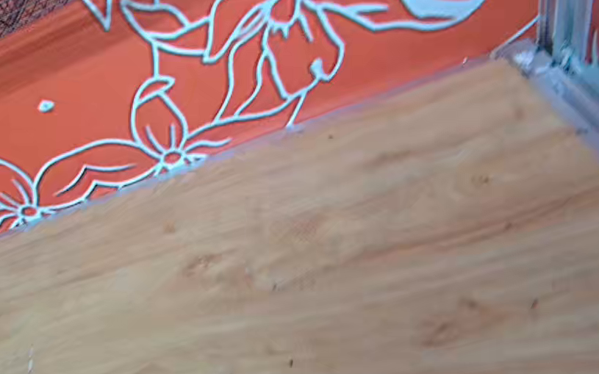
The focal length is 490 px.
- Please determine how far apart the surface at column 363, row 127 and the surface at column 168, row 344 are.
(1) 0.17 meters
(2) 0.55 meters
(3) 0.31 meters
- 3
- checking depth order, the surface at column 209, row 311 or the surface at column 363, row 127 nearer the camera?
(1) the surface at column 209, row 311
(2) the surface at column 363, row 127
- 1
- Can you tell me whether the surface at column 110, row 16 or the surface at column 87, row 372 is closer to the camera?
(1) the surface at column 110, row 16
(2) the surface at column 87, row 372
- 2
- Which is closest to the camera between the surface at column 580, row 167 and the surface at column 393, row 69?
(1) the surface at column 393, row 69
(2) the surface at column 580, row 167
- 2
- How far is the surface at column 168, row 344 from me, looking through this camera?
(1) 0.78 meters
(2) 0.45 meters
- 2
